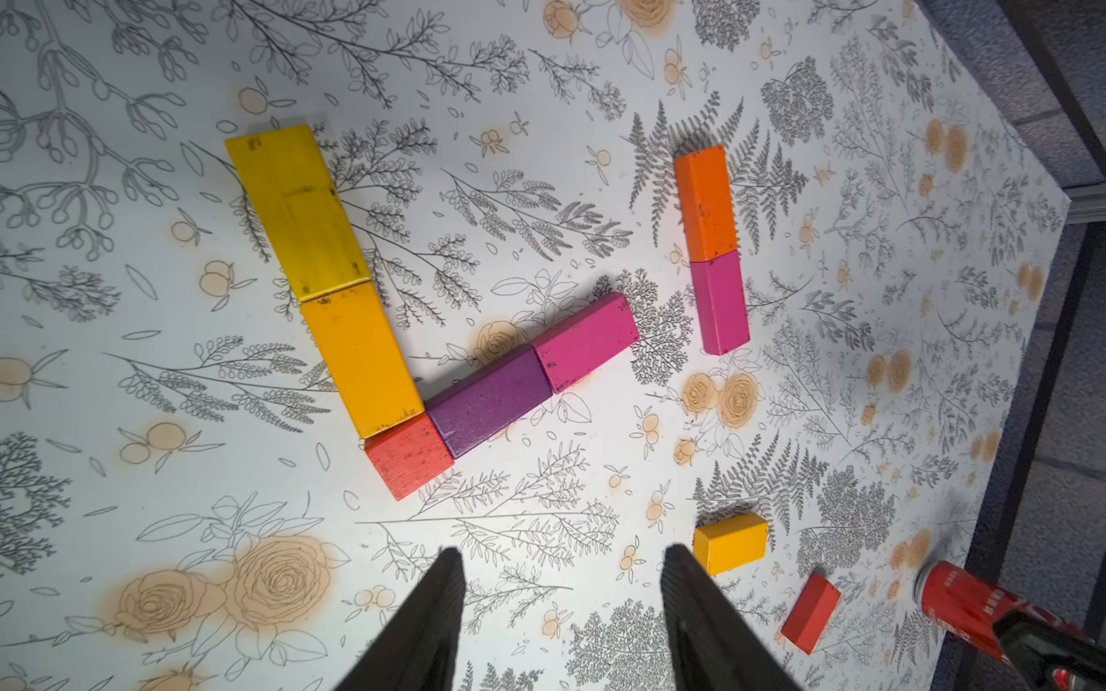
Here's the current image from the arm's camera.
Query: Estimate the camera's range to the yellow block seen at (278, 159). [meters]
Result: The camera is 0.148 meters from the yellow block seen at (278, 159).
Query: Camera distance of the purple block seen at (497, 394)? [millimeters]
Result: About 197 millimeters.
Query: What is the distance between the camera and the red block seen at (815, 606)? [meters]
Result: 0.348 meters from the camera.
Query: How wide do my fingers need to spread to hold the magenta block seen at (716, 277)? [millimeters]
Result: Close to 32 millimeters.
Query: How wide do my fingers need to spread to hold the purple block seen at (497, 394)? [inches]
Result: I'd put it at 1.2 inches.
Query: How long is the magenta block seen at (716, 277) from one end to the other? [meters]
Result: Around 0.058 meters, longest side.
